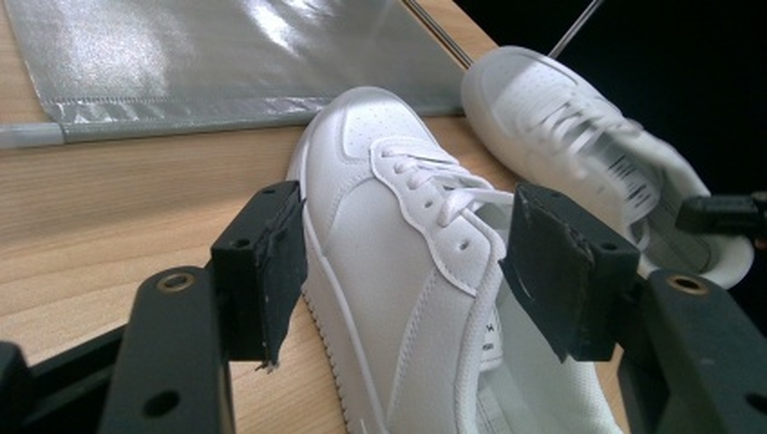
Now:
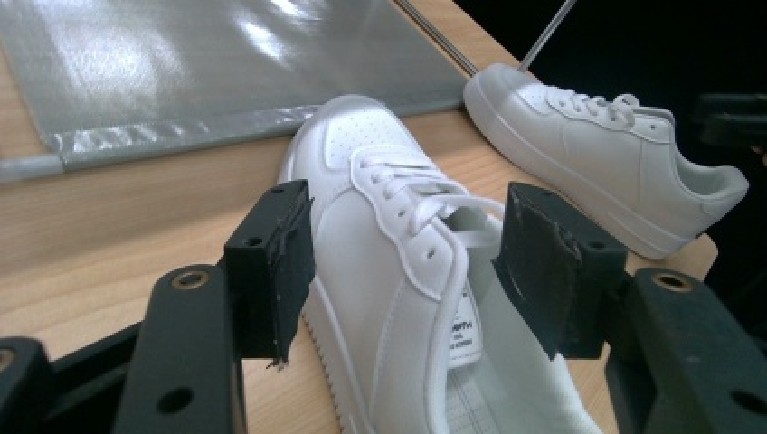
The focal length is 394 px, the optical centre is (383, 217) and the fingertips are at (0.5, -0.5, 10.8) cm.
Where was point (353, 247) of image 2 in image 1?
[373, 238]
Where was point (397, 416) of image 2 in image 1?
[420, 421]
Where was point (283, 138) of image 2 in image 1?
[295, 127]
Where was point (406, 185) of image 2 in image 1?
[432, 176]
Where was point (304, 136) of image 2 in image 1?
[320, 124]
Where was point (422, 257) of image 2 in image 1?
[454, 249]
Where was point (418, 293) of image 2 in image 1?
[450, 287]
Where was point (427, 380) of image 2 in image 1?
[459, 382]
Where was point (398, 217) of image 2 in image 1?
[425, 208]
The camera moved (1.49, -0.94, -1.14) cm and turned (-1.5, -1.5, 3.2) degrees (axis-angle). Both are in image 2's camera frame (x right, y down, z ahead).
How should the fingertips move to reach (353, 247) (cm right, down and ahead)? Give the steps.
Same point in image 1: (373, 238)
Lens distortion: small
Corrected for the turn = (373, 238) rotated by (1.5, 1.5, -3.2) degrees = (384, 228)
Parallax in x = 384 - 353 = 31 px
Pixels from centre = 384 - 383 = 1 px
Depth = (focal length * move right - pixels from centre * move ahead) / parallax = (394 * 1.49 - 1 * (-1.14)) / 31 = (587.06 - (-1.14)) / 31 = 588.2 / 31 = 19.0 cm
Right of the camera = (x - centre x) * depth / focal length = (353 - 383) * 19.0 / 394 = -1.4 cm
Down from the camera = (y - centre y) * depth / focal length = (247 - 217) * 19.0 / 394 = 1.4 cm
From the fingertips = (right, down, depth) - fingertips = (-1.4, 1.4, 19.0) - (0.5, -0.5, 10.8) = (-1.9, 1.9, 8.2) cm
Between the fingers? no
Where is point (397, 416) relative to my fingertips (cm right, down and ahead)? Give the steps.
Same point in image 1: (420, 421)
Lens distortion: small
Corrected for the turn = (420, 421) rotated by (1.5, 1.5, -3.2) degrees = (441, 406)
Parallax in x = 441 - 397 = 44 px
Pixels from centre = 441 - 383 = 58 px
Depth = (focal length * move right - pixels from centre * move ahead) / parallax = (394 * 1.49 - 58 * (-1.14)) / 44 = (587.06 - (-66.12)) / 44 = 653.18 / 44 = 14.8 cm
Right of the camera = (x - centre x) * depth / focal length = (397 - 383) * 14.8 / 394 = 0.5 cm
Down from the camera = (y - centre y) * depth / focal length = (416 - 217) * 14.8 / 394 = 7.5 cm
From the fingertips = (right, down, depth) - fingertips = (0.5, 7.5, 14.8) - (0.5, -0.5, 10.8) = (0.0, 8.0, 4.0) cm
Between the fingers? no
